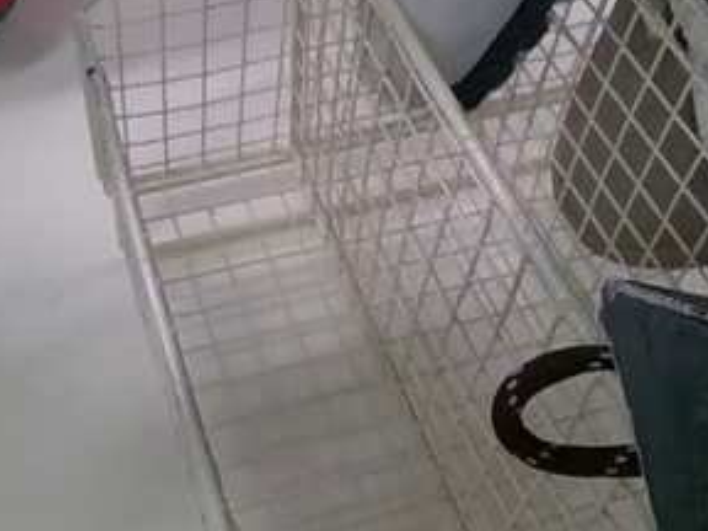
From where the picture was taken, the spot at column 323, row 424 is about 29.1 centimetres away.
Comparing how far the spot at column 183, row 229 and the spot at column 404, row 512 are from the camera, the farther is the spot at column 183, row 229.
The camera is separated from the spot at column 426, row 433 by 28.9 centimetres.
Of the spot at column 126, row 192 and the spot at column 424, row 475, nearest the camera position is the spot at column 126, row 192.
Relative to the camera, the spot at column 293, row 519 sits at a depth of 27.2 centimetres.
